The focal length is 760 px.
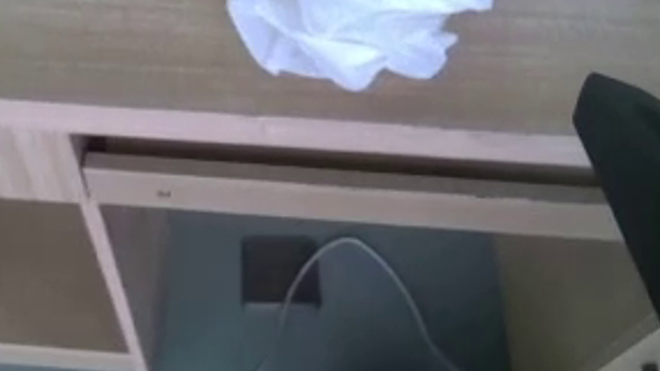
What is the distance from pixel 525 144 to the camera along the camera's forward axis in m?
0.435

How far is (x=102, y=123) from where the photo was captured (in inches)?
16.13

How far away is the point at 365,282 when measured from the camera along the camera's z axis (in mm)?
1125

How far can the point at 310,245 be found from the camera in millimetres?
1139

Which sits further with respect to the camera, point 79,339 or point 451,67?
point 79,339

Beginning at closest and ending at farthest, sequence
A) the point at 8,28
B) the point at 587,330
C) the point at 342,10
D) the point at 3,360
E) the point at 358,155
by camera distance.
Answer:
the point at 342,10 < the point at 8,28 < the point at 358,155 < the point at 587,330 < the point at 3,360

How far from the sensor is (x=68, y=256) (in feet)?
3.155

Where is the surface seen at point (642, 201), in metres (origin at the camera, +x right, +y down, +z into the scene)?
(0.044, 0.002, 0.119)

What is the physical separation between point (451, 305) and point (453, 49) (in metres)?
0.719

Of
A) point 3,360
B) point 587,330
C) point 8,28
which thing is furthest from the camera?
point 3,360

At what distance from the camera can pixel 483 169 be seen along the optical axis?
532 millimetres

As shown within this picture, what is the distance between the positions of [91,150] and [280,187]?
12.8 centimetres

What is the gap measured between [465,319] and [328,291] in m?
0.190

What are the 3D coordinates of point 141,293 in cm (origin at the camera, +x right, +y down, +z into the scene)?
(-20.9, 12.1, 83.5)

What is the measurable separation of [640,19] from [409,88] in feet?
0.514

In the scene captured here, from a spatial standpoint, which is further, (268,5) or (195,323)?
(195,323)

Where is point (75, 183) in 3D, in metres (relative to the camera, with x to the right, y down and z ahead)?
(-0.174, -0.001, 0.504)

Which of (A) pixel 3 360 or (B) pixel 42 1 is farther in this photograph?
(A) pixel 3 360

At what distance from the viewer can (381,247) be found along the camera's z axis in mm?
1157

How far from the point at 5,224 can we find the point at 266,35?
701 millimetres

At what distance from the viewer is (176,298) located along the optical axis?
107.0 cm

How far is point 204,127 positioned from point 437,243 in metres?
0.806

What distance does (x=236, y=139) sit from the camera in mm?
425
